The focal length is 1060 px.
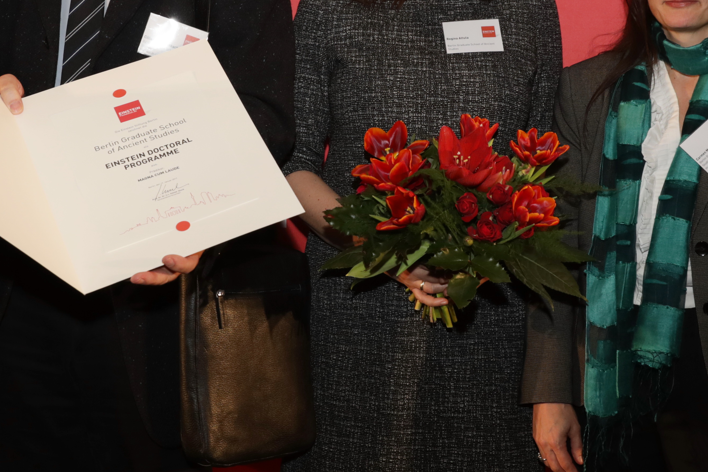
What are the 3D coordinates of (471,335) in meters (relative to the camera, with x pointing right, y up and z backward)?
(0.28, -0.23, -2.54)

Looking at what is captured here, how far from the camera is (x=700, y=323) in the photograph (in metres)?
2.34

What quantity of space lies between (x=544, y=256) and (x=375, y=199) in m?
0.36

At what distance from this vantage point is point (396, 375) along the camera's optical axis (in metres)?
2.53

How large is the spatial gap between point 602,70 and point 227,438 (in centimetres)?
121

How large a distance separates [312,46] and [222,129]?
0.62 m

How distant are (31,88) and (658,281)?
4.66ft

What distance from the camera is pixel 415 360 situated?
2.53m

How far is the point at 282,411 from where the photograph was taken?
2.25 m

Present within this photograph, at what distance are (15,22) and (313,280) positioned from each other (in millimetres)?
924

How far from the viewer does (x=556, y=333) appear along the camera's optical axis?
2469mm

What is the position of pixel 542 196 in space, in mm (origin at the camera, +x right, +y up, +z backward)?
(375, 81, -2120)

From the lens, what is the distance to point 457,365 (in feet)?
8.33

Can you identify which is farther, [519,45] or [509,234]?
[519,45]

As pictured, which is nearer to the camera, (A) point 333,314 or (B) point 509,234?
(B) point 509,234

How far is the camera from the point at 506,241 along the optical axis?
2.12m

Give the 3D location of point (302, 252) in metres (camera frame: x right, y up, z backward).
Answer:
(-0.11, -0.03, -2.35)

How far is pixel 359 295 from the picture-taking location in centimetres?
255

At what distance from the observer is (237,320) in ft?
7.23

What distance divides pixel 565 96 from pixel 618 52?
0.54ft
